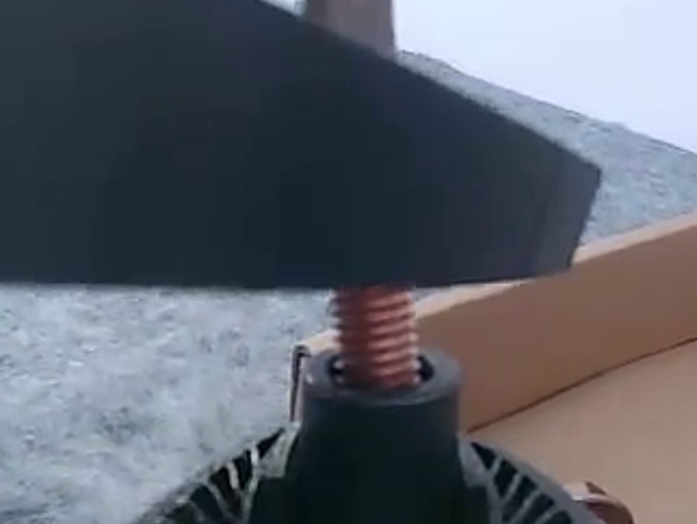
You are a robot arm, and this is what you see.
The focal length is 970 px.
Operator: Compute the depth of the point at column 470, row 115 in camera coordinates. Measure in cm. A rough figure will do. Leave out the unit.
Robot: 10
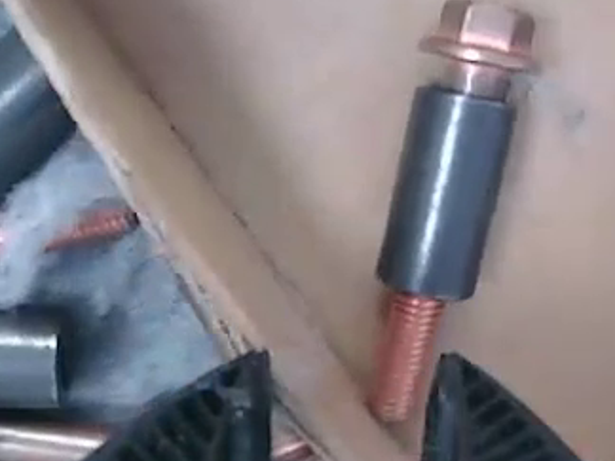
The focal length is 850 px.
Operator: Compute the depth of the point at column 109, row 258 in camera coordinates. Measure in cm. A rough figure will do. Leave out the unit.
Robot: 16
